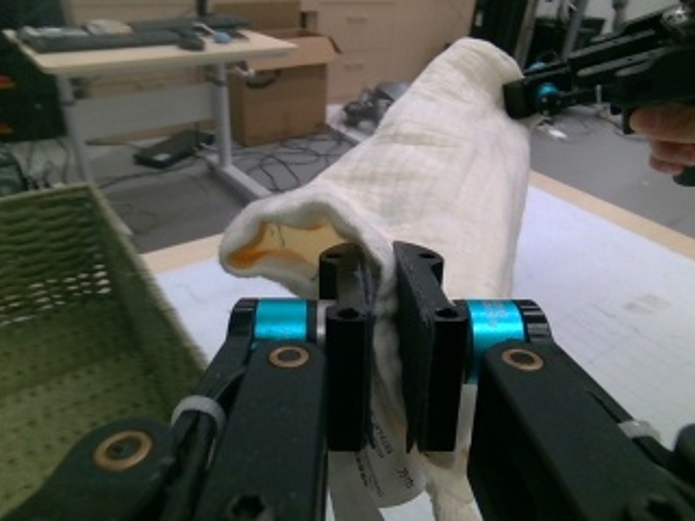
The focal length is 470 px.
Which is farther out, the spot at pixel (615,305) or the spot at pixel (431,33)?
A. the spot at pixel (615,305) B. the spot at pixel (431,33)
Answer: B
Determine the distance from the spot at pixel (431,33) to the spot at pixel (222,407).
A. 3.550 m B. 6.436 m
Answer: A
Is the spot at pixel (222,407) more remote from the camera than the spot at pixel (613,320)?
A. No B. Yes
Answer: A
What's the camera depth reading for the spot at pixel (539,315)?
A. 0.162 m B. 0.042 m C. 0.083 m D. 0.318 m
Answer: C
